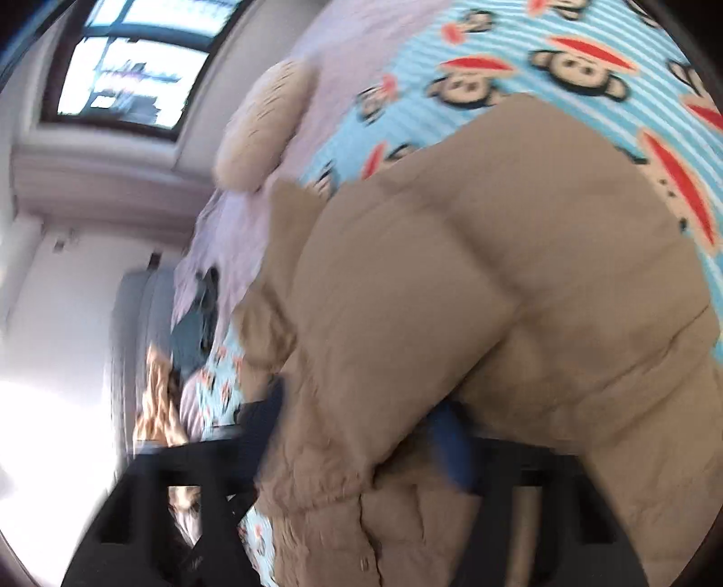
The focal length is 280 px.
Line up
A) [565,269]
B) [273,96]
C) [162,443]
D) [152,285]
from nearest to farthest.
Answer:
[565,269], [273,96], [162,443], [152,285]

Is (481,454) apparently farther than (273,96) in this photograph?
No

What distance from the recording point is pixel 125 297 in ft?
4.03

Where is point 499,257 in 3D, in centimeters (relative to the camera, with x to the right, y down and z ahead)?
(6.6, -2.4, 11.5)

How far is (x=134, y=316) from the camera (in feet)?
3.88

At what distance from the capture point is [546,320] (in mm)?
93

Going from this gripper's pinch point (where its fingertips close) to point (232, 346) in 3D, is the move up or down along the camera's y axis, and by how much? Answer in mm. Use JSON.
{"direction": "down", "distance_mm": 39}

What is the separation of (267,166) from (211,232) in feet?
2.56

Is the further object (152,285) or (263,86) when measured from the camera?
(152,285)

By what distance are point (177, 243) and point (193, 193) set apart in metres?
0.55

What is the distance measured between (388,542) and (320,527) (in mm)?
98

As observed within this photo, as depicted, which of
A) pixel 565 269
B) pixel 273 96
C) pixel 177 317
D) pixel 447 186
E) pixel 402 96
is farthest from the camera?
pixel 177 317

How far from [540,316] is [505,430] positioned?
52 mm

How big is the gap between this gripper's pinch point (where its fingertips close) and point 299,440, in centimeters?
14.7

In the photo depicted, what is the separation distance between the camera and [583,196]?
84mm

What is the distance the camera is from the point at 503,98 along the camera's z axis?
0.14 m

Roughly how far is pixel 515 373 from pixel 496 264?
0.05 m

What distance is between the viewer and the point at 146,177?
1.23m

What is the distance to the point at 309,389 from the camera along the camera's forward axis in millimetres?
233

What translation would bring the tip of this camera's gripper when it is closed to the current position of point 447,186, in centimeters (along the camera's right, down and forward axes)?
(4.9, -10.5, 1.0)

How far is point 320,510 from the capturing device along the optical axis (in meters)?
0.22

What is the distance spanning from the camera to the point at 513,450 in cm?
6.2

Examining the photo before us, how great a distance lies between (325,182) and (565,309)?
0.30m

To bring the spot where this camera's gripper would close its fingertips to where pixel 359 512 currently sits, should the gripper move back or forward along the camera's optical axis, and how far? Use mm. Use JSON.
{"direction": "forward", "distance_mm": 54}

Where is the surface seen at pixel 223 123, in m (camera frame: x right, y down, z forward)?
(-0.784, -1.101, 1.240)

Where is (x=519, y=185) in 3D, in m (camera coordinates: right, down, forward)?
(0.078, -0.059, 0.107)

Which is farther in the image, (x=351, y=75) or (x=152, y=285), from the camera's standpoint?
(x=152, y=285)
